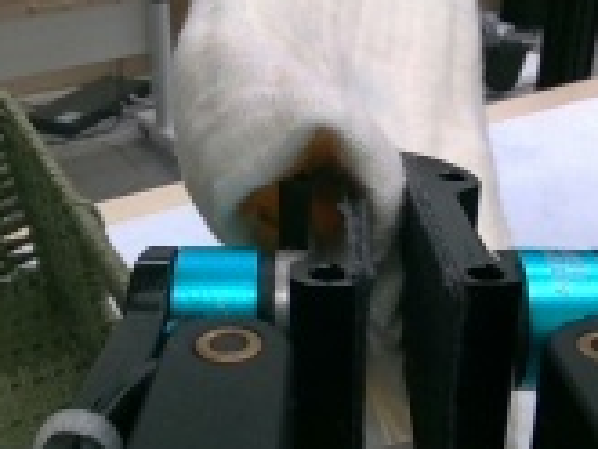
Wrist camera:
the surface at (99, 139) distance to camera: 234.1 centimetres.
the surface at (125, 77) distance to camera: 258.6 centimetres.
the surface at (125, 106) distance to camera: 248.9 centimetres.
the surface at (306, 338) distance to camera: 8.5 centimetres.
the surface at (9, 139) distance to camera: 41.4 centimetres.
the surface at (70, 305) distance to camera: 40.2 centimetres.
